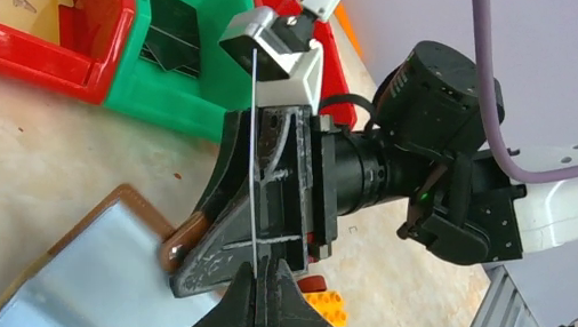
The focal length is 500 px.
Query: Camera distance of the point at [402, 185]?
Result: 14.0 inches
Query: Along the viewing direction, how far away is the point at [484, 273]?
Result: 29.8 inches
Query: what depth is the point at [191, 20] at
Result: 19.3 inches
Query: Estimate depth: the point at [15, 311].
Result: 9.8 inches
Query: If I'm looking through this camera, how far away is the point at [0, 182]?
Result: 11.5 inches
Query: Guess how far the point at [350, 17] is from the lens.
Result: 33.3 inches
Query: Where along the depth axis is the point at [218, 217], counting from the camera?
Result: 11.1 inches
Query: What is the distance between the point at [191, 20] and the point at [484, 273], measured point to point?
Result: 22.3 inches
